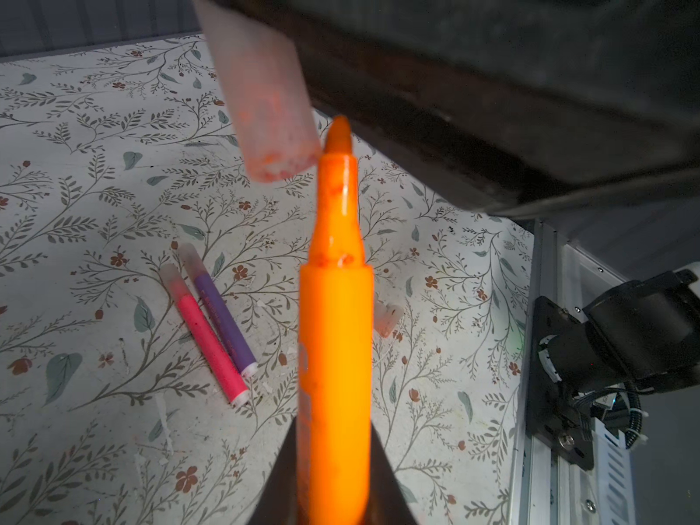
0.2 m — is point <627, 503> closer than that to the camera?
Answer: no
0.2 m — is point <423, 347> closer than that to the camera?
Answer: no
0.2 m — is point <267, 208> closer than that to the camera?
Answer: no
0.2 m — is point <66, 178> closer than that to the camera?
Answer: no
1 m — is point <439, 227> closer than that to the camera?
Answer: yes
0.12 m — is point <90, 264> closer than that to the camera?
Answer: no
